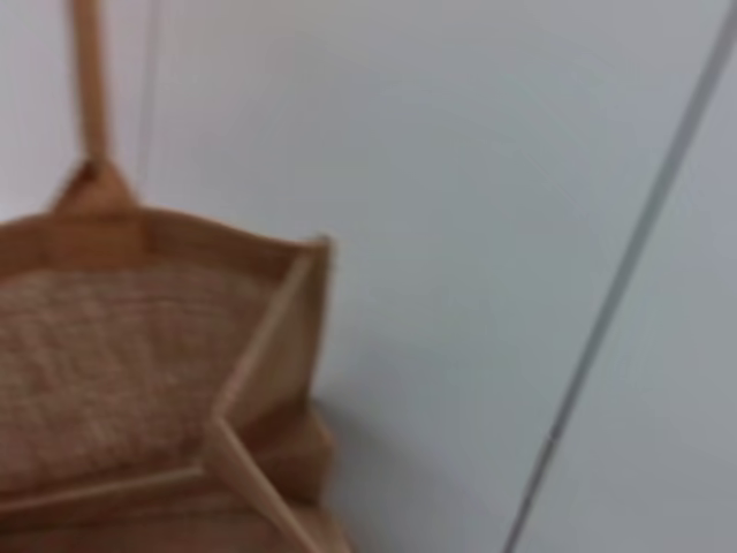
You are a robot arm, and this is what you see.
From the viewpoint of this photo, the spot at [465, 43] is 36.1 centimeters away.
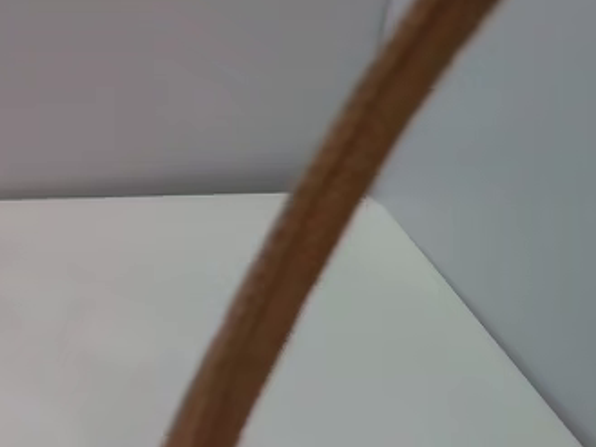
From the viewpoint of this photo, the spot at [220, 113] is 83.0 centimeters away.
